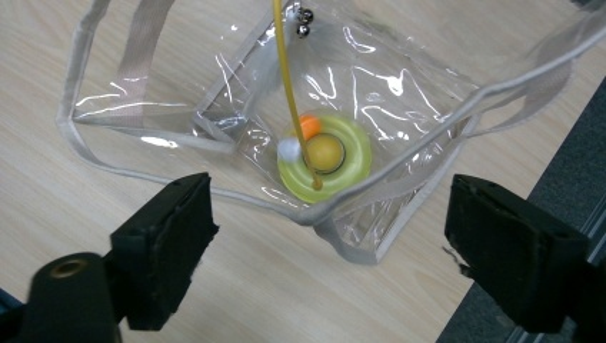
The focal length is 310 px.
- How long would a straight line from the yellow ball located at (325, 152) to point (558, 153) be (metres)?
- Around 1.078 metres.
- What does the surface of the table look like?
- It is pale with a light wood-grain pattern.
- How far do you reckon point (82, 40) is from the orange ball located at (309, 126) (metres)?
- Around 0.191 metres.
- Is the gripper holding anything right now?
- No, nothing
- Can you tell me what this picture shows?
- A robot's open black gripper is above a clear plastic bag on a table, with a round green item, small colored balls and a yellow stick or cord inside the bag.
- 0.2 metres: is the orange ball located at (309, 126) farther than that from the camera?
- Yep.
